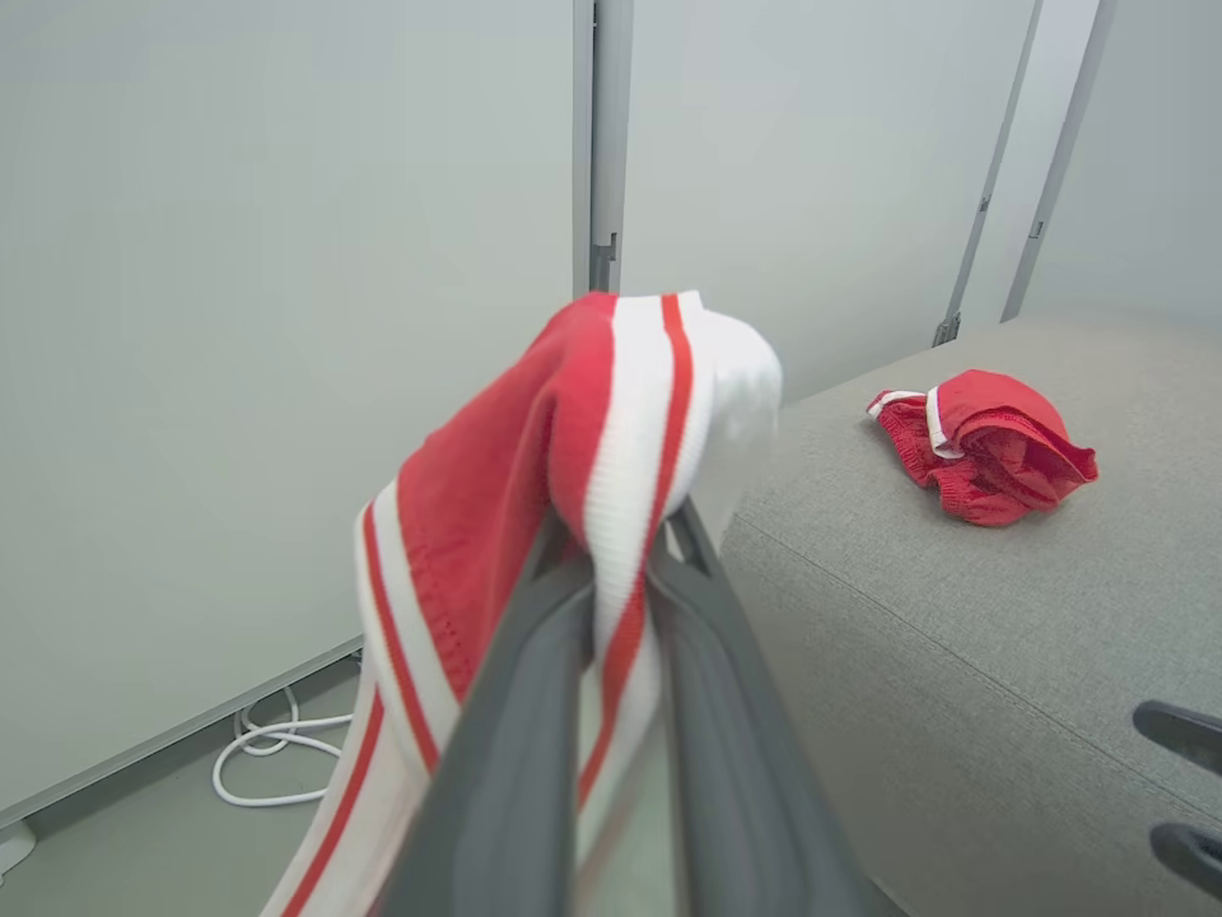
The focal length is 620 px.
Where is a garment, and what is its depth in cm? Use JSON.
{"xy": [979, 434], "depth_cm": 47.2}
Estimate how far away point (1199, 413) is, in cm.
66.9
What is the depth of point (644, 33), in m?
0.674
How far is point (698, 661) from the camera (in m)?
0.068
